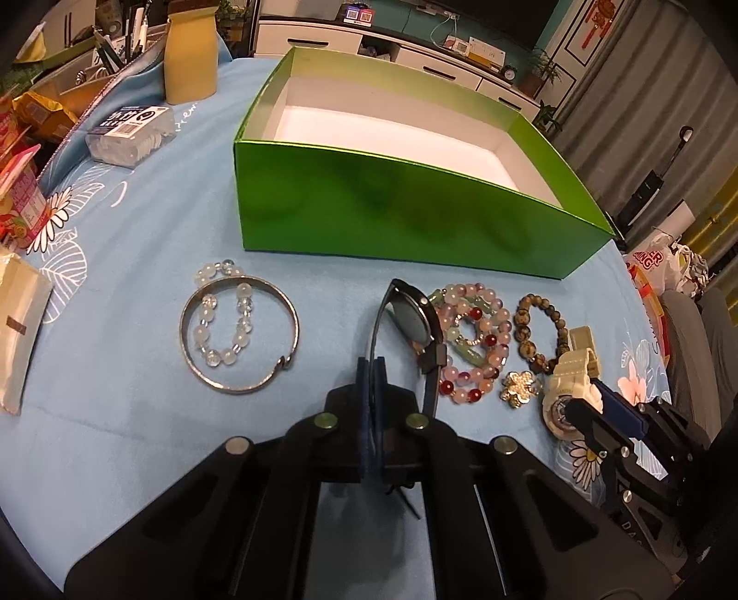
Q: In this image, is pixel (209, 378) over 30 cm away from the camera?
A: No
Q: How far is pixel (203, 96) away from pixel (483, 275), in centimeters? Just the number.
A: 35.7
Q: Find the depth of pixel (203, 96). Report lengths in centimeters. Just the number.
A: 23.2
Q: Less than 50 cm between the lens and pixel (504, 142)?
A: Yes
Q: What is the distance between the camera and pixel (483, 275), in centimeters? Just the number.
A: 19.7
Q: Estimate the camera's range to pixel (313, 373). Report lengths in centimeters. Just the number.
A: 13.1
